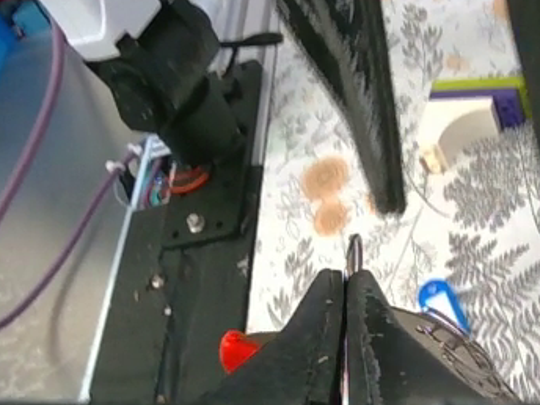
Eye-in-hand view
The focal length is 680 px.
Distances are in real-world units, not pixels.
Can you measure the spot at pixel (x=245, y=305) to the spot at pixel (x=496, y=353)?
7.2 in.
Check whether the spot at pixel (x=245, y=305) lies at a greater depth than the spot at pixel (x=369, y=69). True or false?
True.
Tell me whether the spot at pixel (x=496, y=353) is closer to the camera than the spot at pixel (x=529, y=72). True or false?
False.
